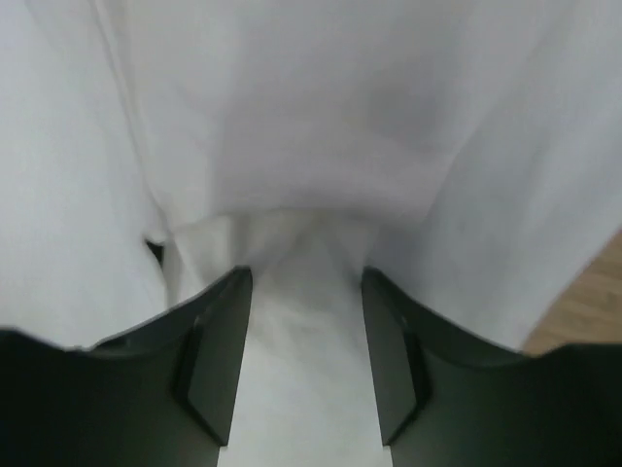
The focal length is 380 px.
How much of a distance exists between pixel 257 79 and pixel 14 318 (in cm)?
18.7

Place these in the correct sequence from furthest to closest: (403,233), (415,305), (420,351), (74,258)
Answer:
(74,258), (403,233), (415,305), (420,351)

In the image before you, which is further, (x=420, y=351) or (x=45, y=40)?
(x=45, y=40)

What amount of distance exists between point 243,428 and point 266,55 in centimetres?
18.6

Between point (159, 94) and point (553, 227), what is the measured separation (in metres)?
0.156

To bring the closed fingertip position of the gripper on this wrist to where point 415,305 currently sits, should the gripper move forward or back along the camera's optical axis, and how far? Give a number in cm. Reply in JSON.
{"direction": "back", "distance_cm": 4.4}

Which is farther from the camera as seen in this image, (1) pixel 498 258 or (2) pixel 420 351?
(1) pixel 498 258

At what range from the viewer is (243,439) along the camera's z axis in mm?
210

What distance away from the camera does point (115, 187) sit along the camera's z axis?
169mm

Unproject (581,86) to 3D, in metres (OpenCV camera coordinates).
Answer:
(0.085, -0.046, 0.118)

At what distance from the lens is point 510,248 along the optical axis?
14.1cm

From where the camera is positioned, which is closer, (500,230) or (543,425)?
(543,425)

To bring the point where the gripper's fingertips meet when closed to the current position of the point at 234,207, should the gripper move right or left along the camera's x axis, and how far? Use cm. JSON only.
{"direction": "left", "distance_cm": 3.0}

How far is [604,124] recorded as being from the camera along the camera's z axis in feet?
0.396

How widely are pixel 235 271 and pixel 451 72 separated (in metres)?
0.101

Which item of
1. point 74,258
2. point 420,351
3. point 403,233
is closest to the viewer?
point 420,351

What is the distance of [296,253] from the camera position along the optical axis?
0.524 feet

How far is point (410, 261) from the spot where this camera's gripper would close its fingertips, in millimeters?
42

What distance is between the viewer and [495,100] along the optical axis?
0.125 meters

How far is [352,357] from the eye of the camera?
174 mm

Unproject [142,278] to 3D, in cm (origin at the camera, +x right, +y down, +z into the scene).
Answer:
(-8.2, 2.2, 18.2)

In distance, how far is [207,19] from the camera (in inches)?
5.38

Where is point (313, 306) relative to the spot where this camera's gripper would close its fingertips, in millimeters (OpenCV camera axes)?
(3, 15, 19)

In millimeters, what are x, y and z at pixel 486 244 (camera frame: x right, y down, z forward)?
(65, 4, 142)

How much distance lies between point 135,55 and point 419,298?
0.147 meters

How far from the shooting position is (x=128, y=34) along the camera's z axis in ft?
0.467

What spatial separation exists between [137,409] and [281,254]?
0.344 ft
